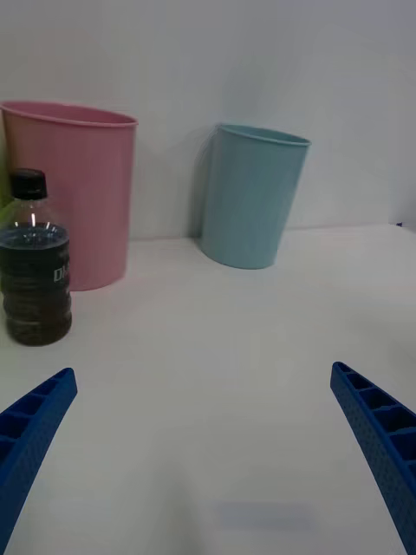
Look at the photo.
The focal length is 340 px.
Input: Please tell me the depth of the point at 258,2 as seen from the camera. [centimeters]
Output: 53.2 centimeters.
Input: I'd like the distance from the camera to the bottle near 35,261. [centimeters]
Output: 32.4 centimeters.
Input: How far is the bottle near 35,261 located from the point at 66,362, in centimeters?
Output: 11.2 centimeters.
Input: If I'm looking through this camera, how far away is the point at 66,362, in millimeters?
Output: 359 millimeters.
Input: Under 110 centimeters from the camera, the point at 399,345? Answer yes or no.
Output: Yes.
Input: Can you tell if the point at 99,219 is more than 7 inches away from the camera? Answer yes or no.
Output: Yes.
